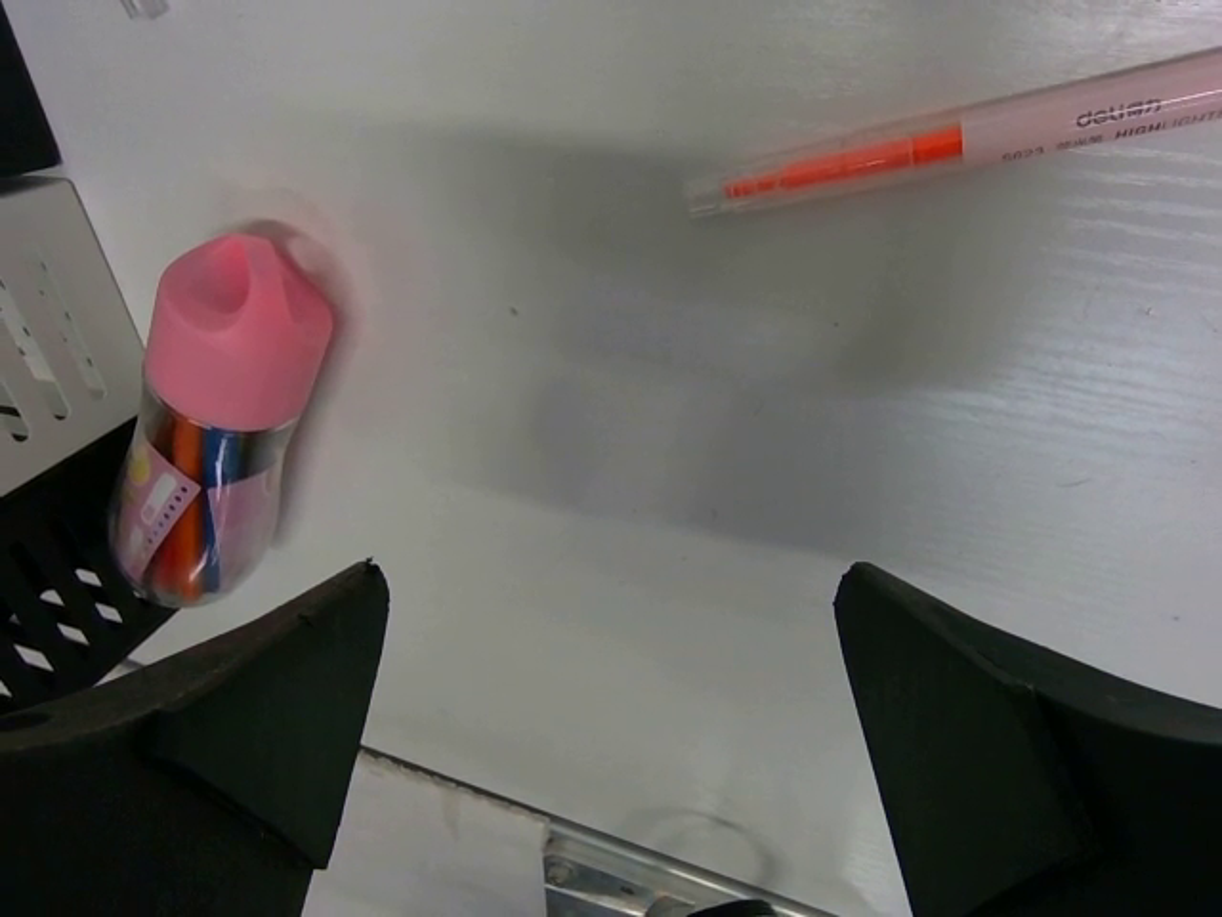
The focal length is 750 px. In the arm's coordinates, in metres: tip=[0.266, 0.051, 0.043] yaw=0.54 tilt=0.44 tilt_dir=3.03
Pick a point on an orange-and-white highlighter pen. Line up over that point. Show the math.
Orange-and-white highlighter pen: at (1173, 94)
Where the gripper would land: (692, 430)
Error right in the picture ≈ 0.079 m
Error up in the picture ≈ 0.085 m
Picture right, in the arm's axes = (cos(yaw), sin(yaw)) = (cos(0.54), sin(0.54)) = (0.858, 0.514)
Picture up, in the arm's axes = (-sin(yaw), cos(yaw)) = (-0.514, 0.858)
Move = error right × picture right + error up × picture up = 0.079 × (0.858, 0.514) + 0.085 × (-0.514, 0.858) = (0.024, 0.114) m
New position = tip + move = (0.266, 0.051) + (0.024, 0.114) = (0.290, 0.165) m
Distance to move = √(0.024² + 0.114²) = 0.116 m
Lined up to begin with (within 0.02 m)? 0.116 ≥ 0.02, so no
